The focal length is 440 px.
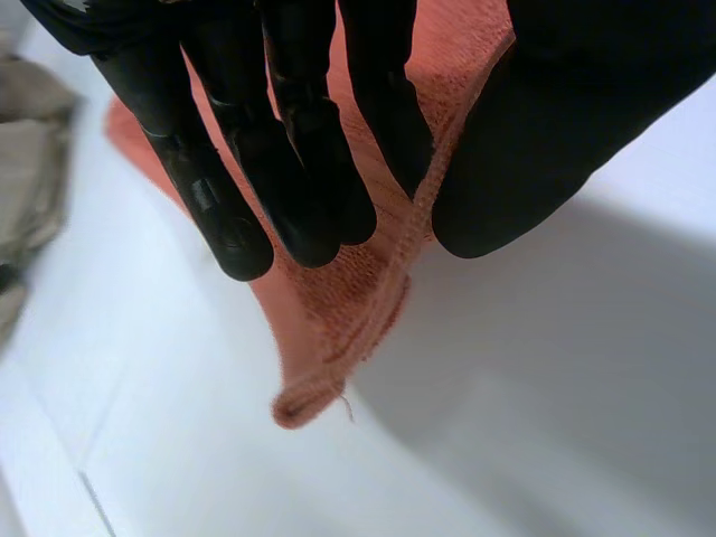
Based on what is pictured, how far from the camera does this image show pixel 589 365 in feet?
0.512

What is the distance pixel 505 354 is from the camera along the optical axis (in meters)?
0.170

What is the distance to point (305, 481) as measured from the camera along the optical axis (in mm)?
205

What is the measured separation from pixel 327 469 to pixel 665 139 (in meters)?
0.191

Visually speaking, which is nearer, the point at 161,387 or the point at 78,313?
the point at 161,387

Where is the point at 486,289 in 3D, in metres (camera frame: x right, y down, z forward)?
(0.051, 0.007, 0.177)

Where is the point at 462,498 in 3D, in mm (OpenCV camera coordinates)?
(40, 88, 169)

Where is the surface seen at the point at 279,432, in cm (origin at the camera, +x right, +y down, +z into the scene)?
(-4.0, 8.0, 21.9)

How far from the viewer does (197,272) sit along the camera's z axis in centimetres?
27.1

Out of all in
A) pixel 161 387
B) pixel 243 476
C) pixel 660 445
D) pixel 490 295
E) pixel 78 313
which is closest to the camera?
pixel 660 445

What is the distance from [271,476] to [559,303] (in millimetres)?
157

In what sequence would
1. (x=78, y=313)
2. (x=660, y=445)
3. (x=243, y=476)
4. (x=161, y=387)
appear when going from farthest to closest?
(x=78, y=313), (x=161, y=387), (x=243, y=476), (x=660, y=445)

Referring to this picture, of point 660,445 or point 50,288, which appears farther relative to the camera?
point 50,288

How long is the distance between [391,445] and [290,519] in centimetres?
6.6

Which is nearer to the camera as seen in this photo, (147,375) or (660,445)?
(660,445)

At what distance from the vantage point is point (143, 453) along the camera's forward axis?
0.870ft

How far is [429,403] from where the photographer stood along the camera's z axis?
7.11 inches

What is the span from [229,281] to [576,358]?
0.602ft

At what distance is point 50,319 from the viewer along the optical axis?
1.173 feet

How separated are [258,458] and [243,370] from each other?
0.149ft

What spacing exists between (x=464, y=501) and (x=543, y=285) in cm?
8.8

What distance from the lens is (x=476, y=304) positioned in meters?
0.178

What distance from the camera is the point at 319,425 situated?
8.14 inches
